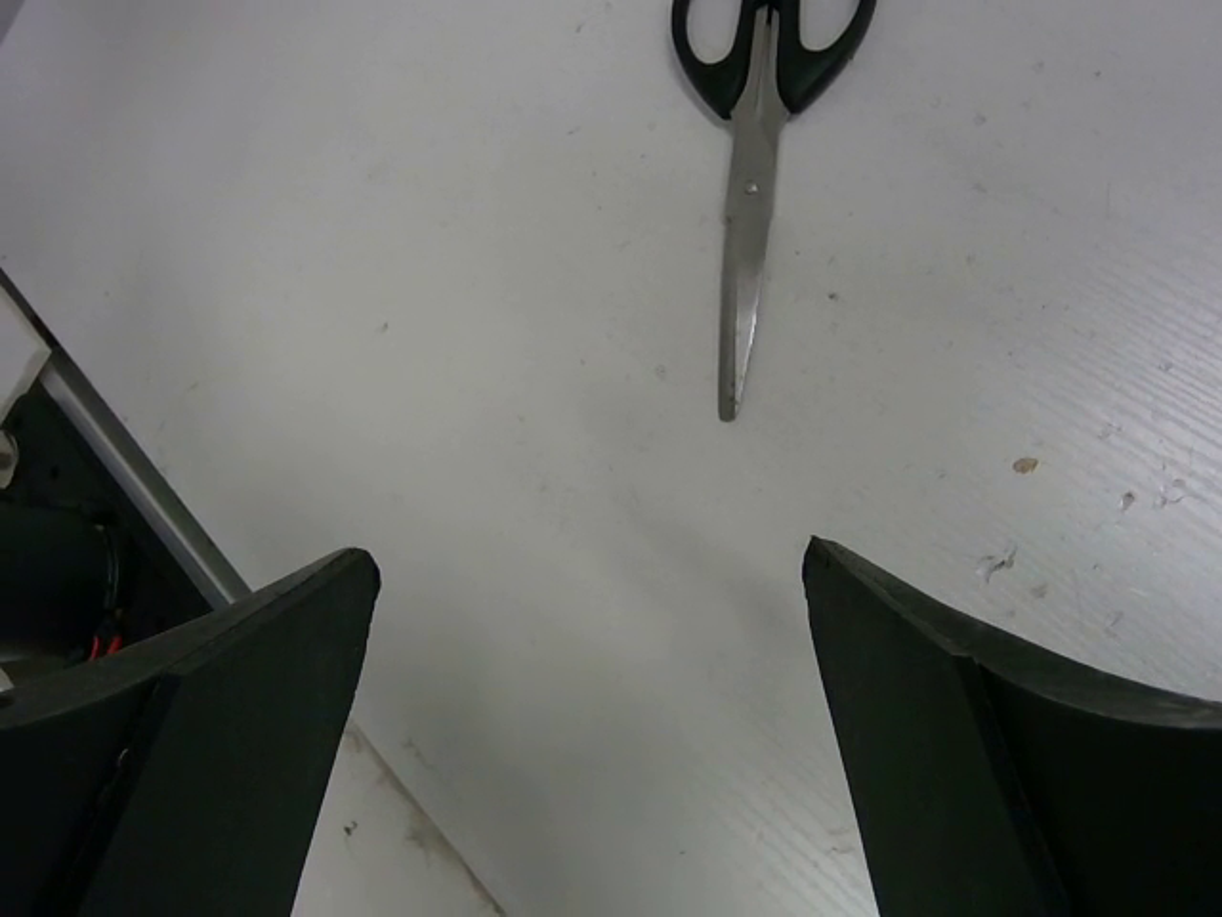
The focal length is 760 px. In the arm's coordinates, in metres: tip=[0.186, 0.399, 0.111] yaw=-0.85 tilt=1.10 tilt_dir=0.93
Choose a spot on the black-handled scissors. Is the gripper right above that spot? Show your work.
Black-handled scissors: at (770, 75)
Going straight down, the gripper lands at: (708, 576)
Error right in the image: about 0.030 m
Error up in the image: about 0.152 m
Image right, in the arm's axes = (cos(yaw), sin(yaw)) = (cos(-0.85), sin(-0.85)) = (0.660, -0.751)
Image up, in the arm's axes = (-sin(yaw), cos(yaw)) = (0.751, 0.660)
Move = error right * image right + error up * image up = 0.030 * (0.660, -0.751) + 0.152 * (0.751, 0.660) = (0.134, 0.078) m
New position = tip + move = (0.186, 0.399) + (0.134, 0.078) = (0.320, 0.477) m
Length of the move = sqrt(0.134^2 + 0.078^2) = 0.155 m
Lined up (within 0.02 m)? 0.155 >= 0.02, so no
